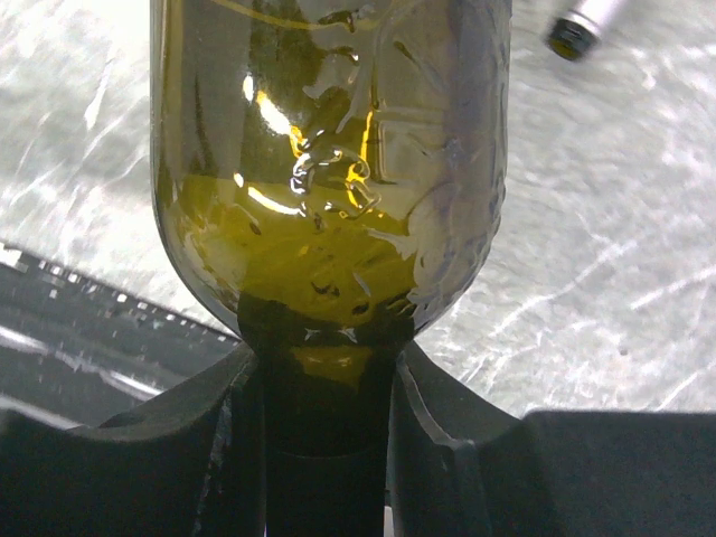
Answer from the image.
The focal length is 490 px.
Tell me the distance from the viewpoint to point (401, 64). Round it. Depth: 0.09 meters.
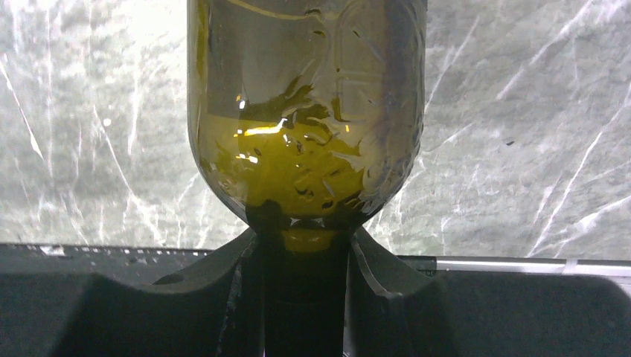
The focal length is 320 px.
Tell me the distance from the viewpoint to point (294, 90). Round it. Depth: 0.09 meters.
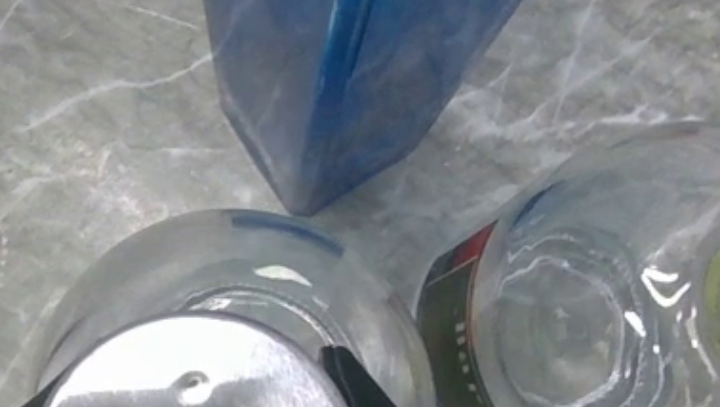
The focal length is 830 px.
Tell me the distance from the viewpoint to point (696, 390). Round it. Depth: 0.17 meters.
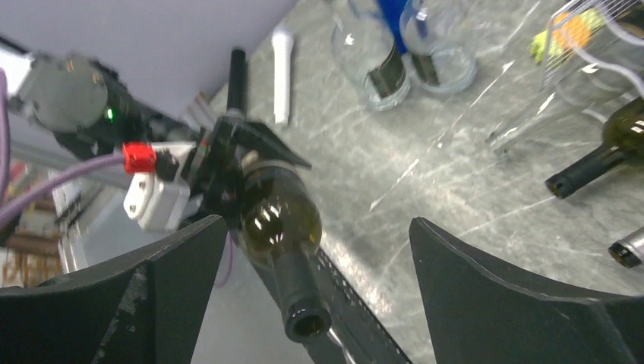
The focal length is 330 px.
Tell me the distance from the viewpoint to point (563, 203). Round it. Depth: 0.42 meters.
